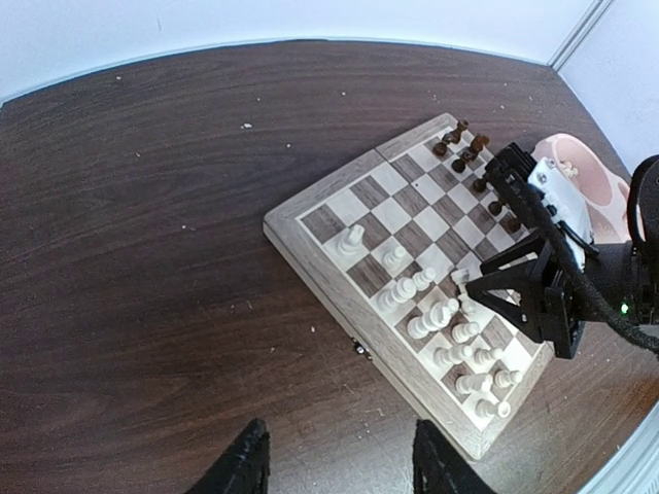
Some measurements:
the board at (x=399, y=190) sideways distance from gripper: right by 2.2in
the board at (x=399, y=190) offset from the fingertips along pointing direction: 10.8in
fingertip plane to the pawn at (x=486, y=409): 4.7in
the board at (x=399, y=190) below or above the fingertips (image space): above
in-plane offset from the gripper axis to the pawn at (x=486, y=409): right by 4.8in, down by 5.4in
